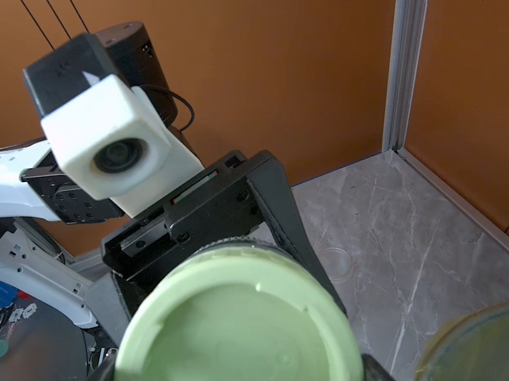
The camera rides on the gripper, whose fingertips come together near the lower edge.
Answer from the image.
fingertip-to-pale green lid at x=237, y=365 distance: 0.3 inches
